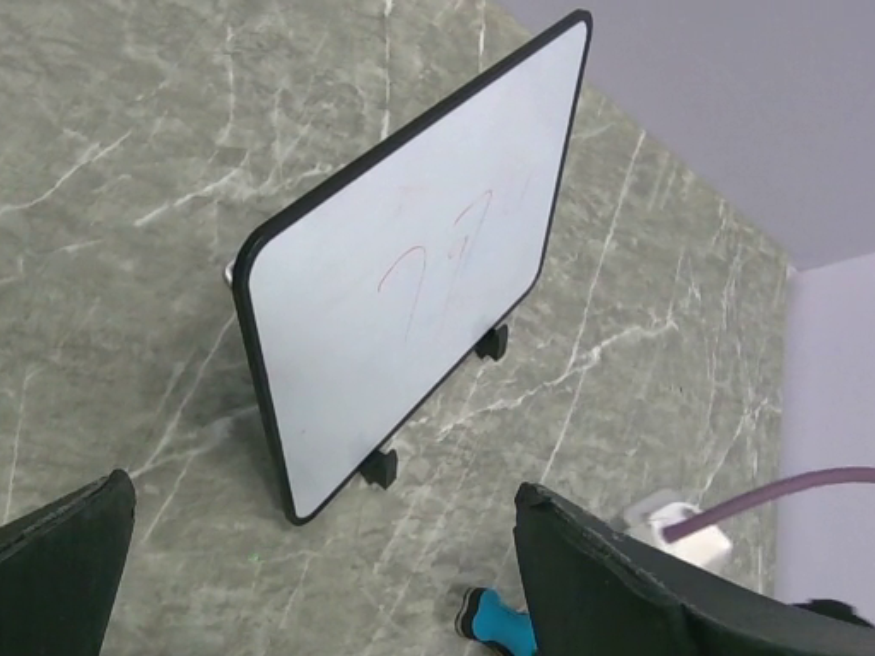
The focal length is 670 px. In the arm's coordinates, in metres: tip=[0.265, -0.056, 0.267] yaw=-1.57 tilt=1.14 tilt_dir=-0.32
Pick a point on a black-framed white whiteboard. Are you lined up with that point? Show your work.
Black-framed white whiteboard: pixel (375, 282)
Spot straight below the gripper: (66, 506)
Gap right in the picture ≈ 0.116 m
Gap up in the picture ≈ 0.115 m
Picture right, in the arm's axes = (cos(yaw), sin(yaw)) = (cos(-1.57), sin(-1.57)) = (0.001, -1.000)
Picture up, in the arm's axes = (-sin(yaw), cos(yaw)) = (1.000, 0.001)
Move = gap right * picture right + gap up * picture up = 0.116 * (0.001, -1.000) + 0.115 * (1.000, 0.001) = (0.115, -0.116) m
New position = tip + move = (0.265, -0.056) + (0.115, -0.116) = (0.380, -0.172) m
Length of the move = sqrt(0.115^2 + (-0.116)^2) = 0.163 m
Lined up (within 0.02 m)? 0.163 >= 0.02, so no
